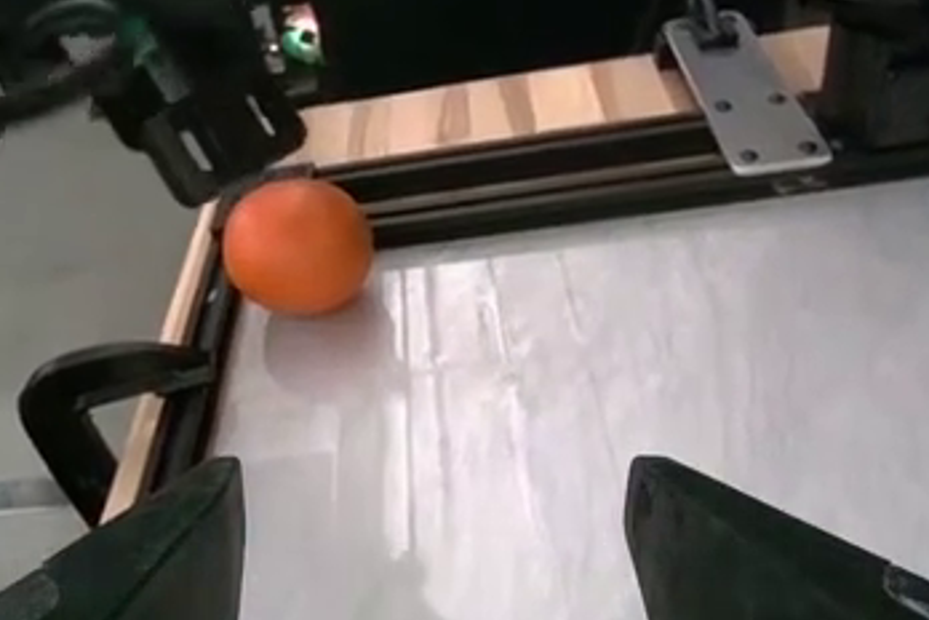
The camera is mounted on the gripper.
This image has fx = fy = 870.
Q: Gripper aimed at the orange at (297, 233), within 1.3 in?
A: no
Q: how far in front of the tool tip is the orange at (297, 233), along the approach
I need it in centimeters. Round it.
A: Roughly 33 cm ahead of the tips.
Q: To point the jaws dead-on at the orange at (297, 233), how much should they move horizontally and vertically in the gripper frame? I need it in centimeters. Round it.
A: Move 4 cm to the left and 4 cm down.
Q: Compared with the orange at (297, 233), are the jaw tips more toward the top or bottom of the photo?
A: The jaw tips are closer to the bottom edge than the orange at (297, 233).
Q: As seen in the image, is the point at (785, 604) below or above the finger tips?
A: In the image, the point at (785, 604) is below the finger tips.
